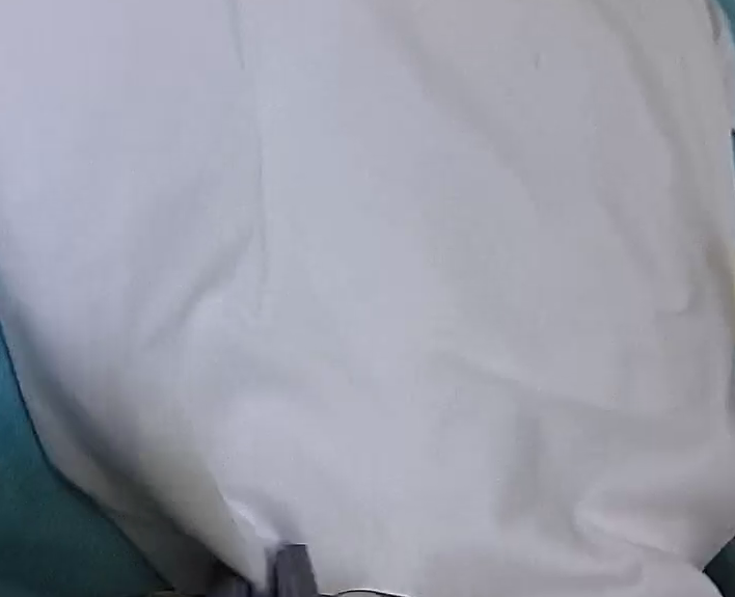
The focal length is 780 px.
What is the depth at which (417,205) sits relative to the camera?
0.23 m

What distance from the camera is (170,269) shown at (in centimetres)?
17.3

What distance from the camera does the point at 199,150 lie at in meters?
0.19

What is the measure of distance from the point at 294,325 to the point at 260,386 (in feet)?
0.07

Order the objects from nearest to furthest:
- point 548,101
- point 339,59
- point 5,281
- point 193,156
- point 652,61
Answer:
point 5,281 → point 193,156 → point 339,59 → point 548,101 → point 652,61

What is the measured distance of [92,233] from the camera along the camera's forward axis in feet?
0.54

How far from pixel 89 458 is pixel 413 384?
85mm

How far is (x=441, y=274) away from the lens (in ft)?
0.73

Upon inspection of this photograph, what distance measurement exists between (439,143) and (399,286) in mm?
56

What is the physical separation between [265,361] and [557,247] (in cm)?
12.5

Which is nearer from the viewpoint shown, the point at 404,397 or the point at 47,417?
the point at 47,417

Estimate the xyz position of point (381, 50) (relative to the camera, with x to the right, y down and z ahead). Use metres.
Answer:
(0.006, -0.080, 0.242)

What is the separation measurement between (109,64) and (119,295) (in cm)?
6.2

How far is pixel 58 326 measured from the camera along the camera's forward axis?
15.7 centimetres

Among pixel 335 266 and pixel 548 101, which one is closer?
pixel 335 266

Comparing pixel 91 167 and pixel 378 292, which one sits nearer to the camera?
pixel 91 167

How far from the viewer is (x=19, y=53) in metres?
0.17

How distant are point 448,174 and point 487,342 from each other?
0.178 feet

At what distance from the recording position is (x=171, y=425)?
0.520 feet

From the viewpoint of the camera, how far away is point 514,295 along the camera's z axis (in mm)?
237

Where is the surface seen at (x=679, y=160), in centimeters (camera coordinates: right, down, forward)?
(15.1, -6.8, 34.9)

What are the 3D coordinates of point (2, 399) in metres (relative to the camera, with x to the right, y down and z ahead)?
(-0.082, 0.022, 0.161)

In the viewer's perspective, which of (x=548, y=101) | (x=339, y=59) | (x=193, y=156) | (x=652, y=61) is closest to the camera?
(x=193, y=156)
